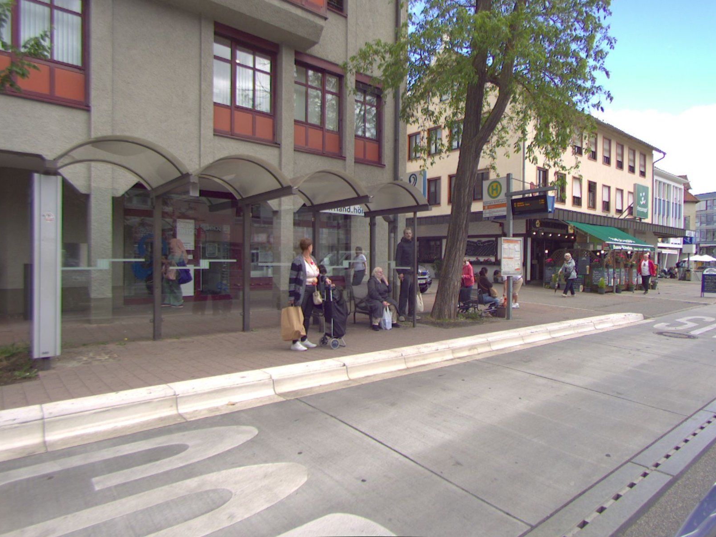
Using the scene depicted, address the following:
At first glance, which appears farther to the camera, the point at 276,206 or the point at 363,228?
the point at 363,228

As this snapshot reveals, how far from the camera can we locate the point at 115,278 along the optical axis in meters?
10.8

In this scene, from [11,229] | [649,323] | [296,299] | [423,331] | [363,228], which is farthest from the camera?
[363,228]

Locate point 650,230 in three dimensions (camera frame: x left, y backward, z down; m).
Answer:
(-21.81, -32.30, -2.70)

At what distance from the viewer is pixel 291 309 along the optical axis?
6399mm

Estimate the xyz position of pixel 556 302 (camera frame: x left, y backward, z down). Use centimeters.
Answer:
(-674, -1482, 112)

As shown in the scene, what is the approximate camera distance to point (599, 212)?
22.9 metres

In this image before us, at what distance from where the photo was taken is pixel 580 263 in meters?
17.3

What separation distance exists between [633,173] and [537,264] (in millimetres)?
13280

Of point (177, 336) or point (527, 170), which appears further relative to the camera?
point (527, 170)

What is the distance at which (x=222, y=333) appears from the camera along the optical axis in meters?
7.76

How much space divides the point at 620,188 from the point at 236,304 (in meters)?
28.6

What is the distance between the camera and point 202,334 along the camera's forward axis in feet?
25.0

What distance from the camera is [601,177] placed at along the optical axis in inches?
1094

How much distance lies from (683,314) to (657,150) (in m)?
27.2

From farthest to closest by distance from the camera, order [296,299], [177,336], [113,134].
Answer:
1. [177,336]
2. [296,299]
3. [113,134]

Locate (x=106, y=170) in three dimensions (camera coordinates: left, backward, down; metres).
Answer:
(4.80, -8.62, -1.81)

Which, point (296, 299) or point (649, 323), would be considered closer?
point (296, 299)

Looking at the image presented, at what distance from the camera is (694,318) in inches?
448

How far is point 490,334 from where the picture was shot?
7.47m

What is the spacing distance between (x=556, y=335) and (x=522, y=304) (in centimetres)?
557

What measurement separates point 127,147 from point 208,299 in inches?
186

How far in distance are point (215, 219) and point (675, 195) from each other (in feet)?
162
